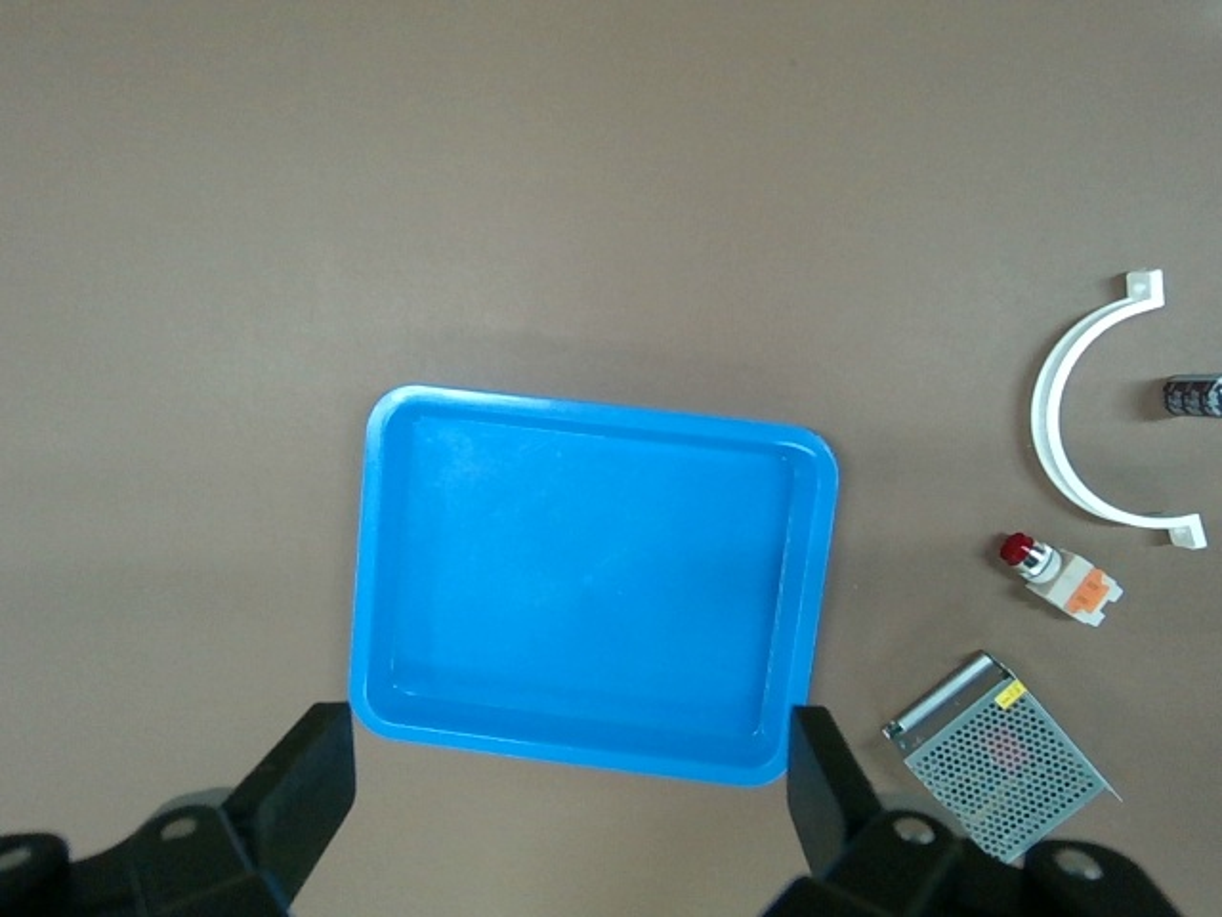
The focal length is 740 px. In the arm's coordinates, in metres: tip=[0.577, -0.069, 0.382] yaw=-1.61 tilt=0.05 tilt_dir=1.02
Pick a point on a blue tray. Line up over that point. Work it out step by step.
Blue tray: pixel (592, 577)
Where the gripper would land: (625, 516)
Gap right in the image ≈ -0.025 m
Gap up in the image ≈ -0.046 m
Image right, in the arm's axes = (cos(yaw), sin(yaw)) = (cos(-1.61), sin(-1.61)) = (-0.039, -0.999)
Image up, in the arm's axes = (-sin(yaw), cos(yaw)) = (0.999, -0.039)
Move = gap right × image right + gap up × image up = -0.025 × (-0.039, -0.999) + (-0.046) × (0.999, -0.039) = (-0.045, 0.027) m
New position = tip + move = (0.577, -0.069) + (-0.045, 0.027) = (0.532, -0.042) m
Length of the move = √((-0.045)² + 0.027²) = 0.052 m
Lined up to begin with (within 0.02 m)? 0.052 ≥ 0.02, so no
